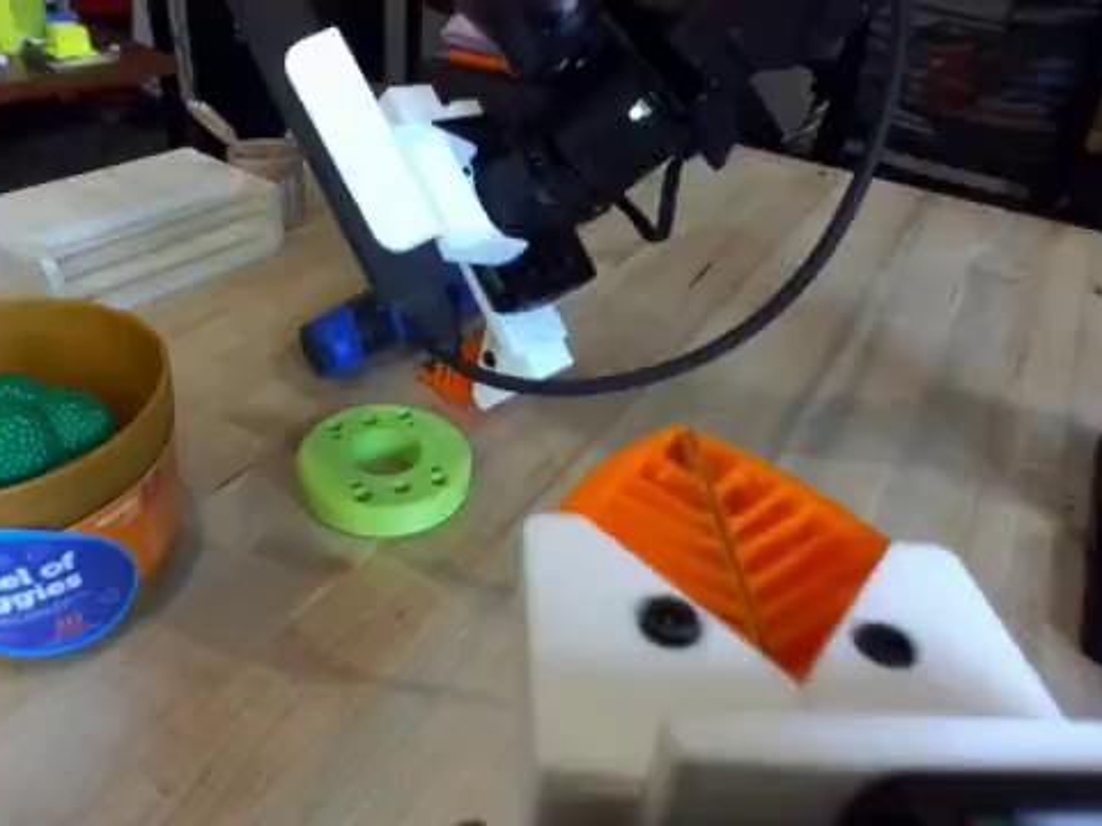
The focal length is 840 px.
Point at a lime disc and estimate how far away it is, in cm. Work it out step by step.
Position in the image: (382, 462)
Opposite edges: (297, 471), (471, 471)
Size in pixels = 471 - 297 = 174 px
Real size ≈ 8.7 cm
Depth = focal length × real size / size in pixels = 840 × 8.7 / 174 = 42.0 cm
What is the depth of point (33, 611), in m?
0.31
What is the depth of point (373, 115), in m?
0.31
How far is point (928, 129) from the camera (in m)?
1.69
